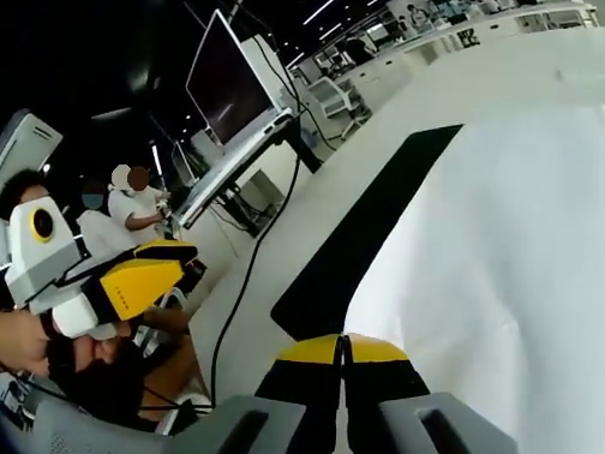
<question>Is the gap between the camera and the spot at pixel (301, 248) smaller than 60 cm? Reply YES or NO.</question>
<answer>YES</answer>
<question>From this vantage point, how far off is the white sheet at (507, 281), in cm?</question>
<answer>approx. 10.5 cm</answer>
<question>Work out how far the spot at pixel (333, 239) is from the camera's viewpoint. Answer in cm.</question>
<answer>approx. 27.4 cm</answer>
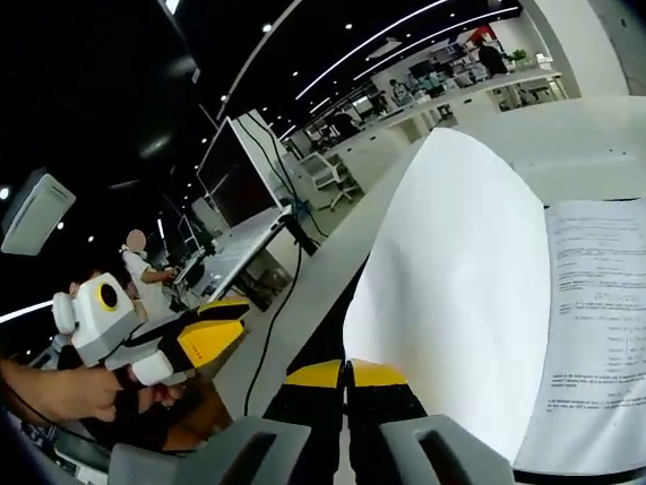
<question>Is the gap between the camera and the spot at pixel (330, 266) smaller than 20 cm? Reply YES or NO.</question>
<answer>NO</answer>
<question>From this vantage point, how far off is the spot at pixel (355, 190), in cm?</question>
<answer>approx. 324.2 cm</answer>
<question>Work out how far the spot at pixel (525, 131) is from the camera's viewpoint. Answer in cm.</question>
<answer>approx. 41.2 cm</answer>
